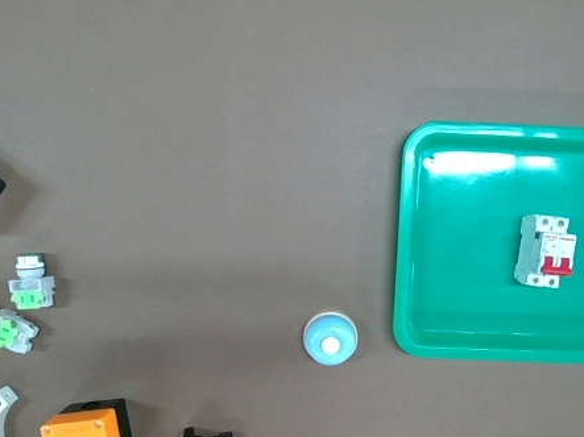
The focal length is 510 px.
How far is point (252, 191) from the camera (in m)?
0.59
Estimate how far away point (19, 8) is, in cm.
56.8
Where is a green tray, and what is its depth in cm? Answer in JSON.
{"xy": [435, 221], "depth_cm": 59.8}
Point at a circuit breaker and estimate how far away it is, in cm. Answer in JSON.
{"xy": [547, 252], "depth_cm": 53.6}
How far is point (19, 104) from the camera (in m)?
0.58
